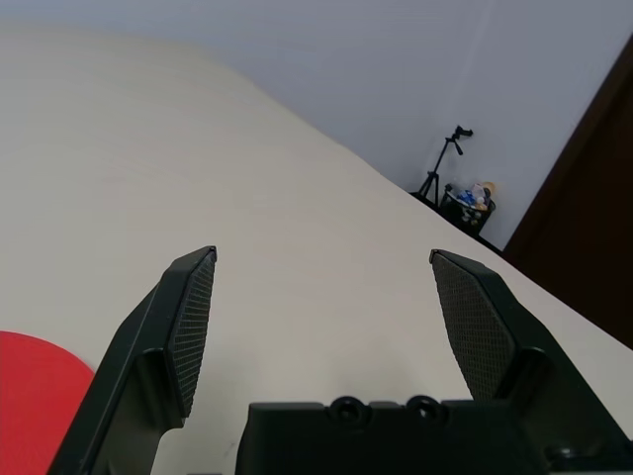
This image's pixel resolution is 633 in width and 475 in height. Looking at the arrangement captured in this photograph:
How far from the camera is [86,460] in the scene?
0.197 ft

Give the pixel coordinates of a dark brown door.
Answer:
[593,199]

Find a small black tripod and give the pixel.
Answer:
[439, 164]

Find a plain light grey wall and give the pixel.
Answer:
(395, 59)
